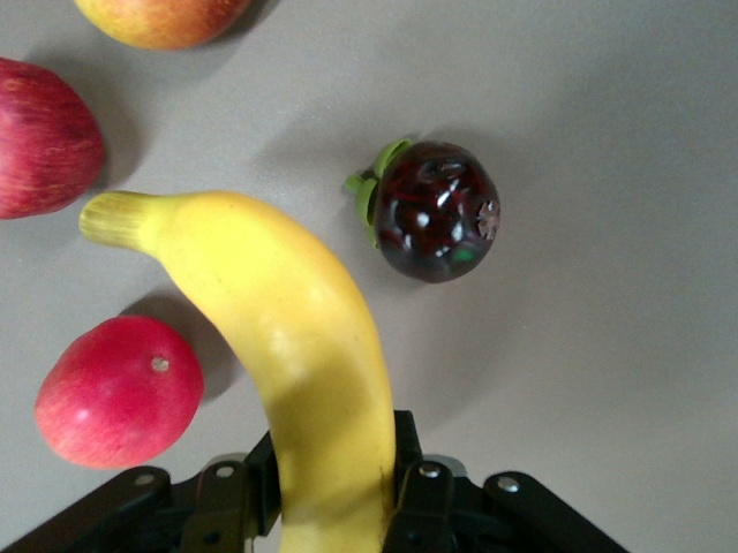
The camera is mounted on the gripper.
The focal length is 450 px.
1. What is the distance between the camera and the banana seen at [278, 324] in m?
0.112
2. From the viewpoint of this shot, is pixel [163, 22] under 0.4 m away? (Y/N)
Y
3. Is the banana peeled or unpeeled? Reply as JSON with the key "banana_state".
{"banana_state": "unpeeled"}
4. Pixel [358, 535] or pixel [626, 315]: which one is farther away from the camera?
pixel [626, 315]
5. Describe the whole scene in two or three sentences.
Several pieces of fruit, which look like play or display models, are spread over a plain grey surface. A curved yellow one reaches up from the bottom edge between the black jaws of a gripper, with round reddish ones to the left and a dark, glossy one with green leaves to the right. The right side of the surface is mostly empty, with soft shadows.
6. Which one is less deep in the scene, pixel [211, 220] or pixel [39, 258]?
pixel [211, 220]
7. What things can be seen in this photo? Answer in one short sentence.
A banana, three apple-like fruits, a dark shiny fruit with green leaves, and a black gripper are on or above a grey surface.
